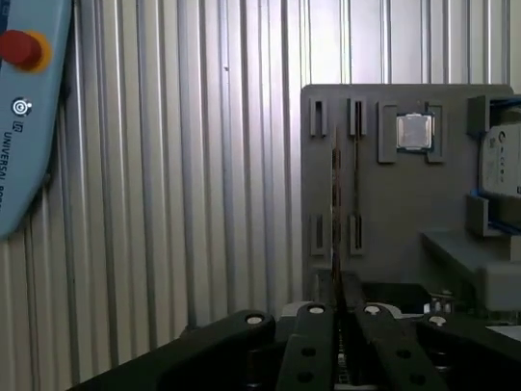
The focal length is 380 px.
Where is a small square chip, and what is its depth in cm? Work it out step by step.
Position in the image: (414, 131)
Endpoints: (415, 113), (415, 150)
Apparent size = 150 - 113 = 37 px
Real size ≈ 3.5 cm
Depth = focal length * real size / apparent size = 380 * 3.5 / 37 = 35.9 cm
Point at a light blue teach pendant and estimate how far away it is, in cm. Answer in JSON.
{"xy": [29, 73], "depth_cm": 33.4}
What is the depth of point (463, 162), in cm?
36.6
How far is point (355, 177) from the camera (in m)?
0.36
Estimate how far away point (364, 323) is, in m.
0.10
